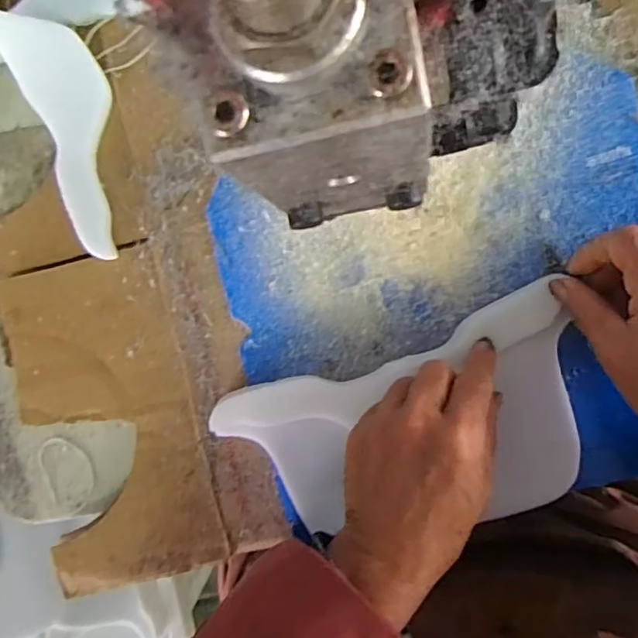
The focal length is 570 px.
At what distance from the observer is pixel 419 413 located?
31.8 centimetres

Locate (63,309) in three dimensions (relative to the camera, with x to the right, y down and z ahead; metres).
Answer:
(-0.189, -0.007, 0.421)

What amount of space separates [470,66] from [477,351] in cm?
27.2

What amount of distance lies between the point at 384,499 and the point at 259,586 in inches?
3.44

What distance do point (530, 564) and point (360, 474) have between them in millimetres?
193

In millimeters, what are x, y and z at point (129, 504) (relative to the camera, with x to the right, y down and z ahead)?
(-140, 137, 420)

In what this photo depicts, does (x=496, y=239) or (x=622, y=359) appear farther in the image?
(x=496, y=239)

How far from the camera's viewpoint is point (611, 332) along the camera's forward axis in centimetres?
32.3

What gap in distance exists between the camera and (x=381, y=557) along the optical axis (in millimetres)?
303

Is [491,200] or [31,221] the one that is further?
[31,221]

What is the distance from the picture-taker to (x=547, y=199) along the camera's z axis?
0.379 m

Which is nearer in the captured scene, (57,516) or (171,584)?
(57,516)

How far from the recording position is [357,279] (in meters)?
0.398

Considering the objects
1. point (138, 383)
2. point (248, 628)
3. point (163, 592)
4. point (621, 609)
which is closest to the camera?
point (248, 628)

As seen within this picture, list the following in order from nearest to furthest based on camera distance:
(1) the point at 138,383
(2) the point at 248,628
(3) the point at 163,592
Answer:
(2) the point at 248,628 → (1) the point at 138,383 → (3) the point at 163,592

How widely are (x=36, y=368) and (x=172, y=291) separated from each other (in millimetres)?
123

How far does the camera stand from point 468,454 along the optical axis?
30.2cm

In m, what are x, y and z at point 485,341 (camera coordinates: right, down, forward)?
(0.107, 0.015, 0.367)

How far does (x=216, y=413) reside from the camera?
1.296 feet

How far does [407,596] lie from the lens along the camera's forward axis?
300mm

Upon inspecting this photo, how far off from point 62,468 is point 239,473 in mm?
144

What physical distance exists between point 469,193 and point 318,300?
0.415 feet

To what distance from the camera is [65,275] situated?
0.419 meters
